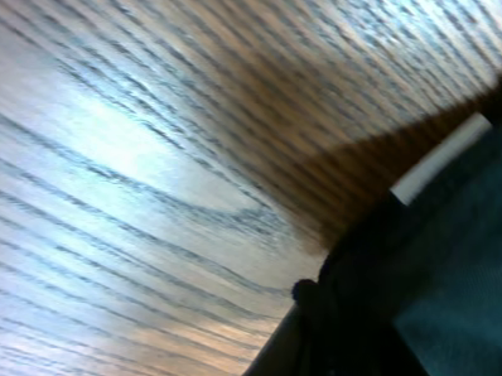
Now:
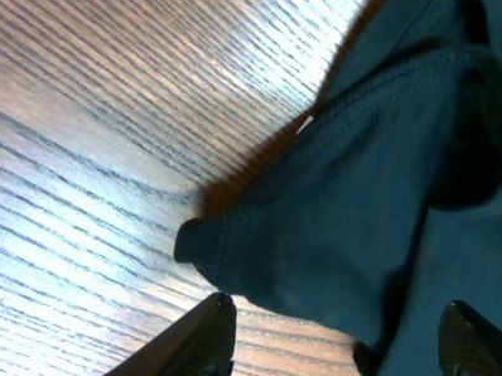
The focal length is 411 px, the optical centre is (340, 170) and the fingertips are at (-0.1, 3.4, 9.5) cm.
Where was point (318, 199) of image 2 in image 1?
[477, 264]
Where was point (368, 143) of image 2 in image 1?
out of view
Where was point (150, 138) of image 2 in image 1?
[180, 123]
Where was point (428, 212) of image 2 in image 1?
out of view
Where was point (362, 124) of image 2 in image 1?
out of view
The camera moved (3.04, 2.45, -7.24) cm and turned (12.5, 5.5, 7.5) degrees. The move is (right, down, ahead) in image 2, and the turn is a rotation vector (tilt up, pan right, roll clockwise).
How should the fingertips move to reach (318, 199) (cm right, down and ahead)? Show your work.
Same point in image 1: (477, 264)
Lens distortion: small
Without the rotation = (477, 264) rotated by (-12.5, -5.5, -7.5) degrees = (460, 343)
Parallax in y = 343 - 199 = 144 px
Pixels from centre = 343 - 170 = 173 px
Depth = (focal length * move down - pixels from centre * move ahead) / parallax = (411 * 2.45 - 173 * (-7.24)) / 144 = (1006.95 - (-1252.52)) / 144 = 2259.47 / 144 = 15.7 cm
Right of the camera = (x - centre x) * depth / focal length = (318 - 340) * 15.7 / 411 = -0.8 cm
Down from the camera = (y - centre y) * depth / focal length = (199 - 170) * 15.7 / 411 = 1.1 cm
Offset = (right, down, depth) - fingertips = (-0.8, 1.1, 15.7) - (-0.1, 3.4, 9.5) = (-0.7, -2.3, 6.2) cm
Between the fingers? no
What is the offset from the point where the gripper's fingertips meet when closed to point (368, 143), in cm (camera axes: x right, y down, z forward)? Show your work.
Same point in image 1: out of view, so can't triangulate
Depth by eye: about 16.1 cm
Right of the camera = (x - centre x) * depth / focal length = (368 - 340) * 16.1 / 411 = 1.1 cm
Down from the camera = (y - centre y) * depth / focal length = (143 - 170) * 16.1 / 411 = -1.1 cm
Offset = (right, down, depth) - fingertips = (1.1, -1.1, 16.1) - (-0.1, 3.4, 9.5) = (1.2, -4.5, 6.6) cm
Between the fingers? no
